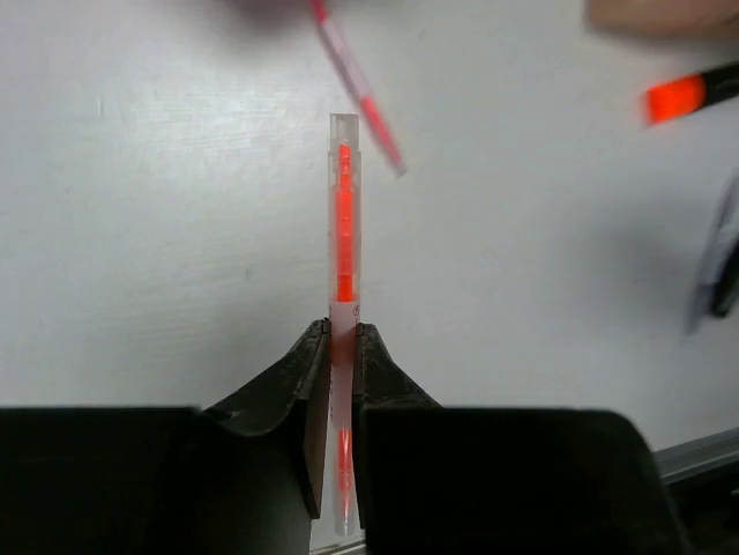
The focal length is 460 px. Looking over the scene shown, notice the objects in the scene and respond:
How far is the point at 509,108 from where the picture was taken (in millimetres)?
309

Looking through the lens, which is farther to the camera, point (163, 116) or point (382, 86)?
point (382, 86)

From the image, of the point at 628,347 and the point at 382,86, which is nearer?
the point at 382,86

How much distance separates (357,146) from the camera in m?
0.282

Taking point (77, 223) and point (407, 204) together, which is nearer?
point (77, 223)

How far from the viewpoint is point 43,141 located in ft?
0.791

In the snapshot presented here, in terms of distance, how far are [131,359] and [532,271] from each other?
0.277 metres

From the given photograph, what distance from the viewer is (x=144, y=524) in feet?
0.097

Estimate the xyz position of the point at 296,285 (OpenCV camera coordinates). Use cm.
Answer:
(-4.1, 0.2, 28.9)

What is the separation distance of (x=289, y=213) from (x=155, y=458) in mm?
257

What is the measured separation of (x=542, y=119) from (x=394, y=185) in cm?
11.9

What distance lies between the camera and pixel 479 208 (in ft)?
1.033

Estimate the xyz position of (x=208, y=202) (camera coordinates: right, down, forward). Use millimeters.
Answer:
(-90, -47, 268)

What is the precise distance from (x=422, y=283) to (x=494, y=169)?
94 millimetres

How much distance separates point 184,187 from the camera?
0.863 ft

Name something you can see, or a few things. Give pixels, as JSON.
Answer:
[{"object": "red pen", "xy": [343, 231]}]

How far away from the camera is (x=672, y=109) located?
0.331 metres

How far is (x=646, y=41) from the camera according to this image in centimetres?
33.0
